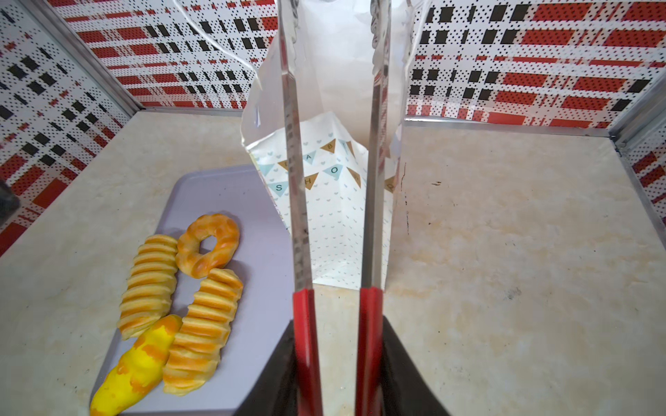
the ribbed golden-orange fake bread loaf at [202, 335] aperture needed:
61 mm
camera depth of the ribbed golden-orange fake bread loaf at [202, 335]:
300 mm
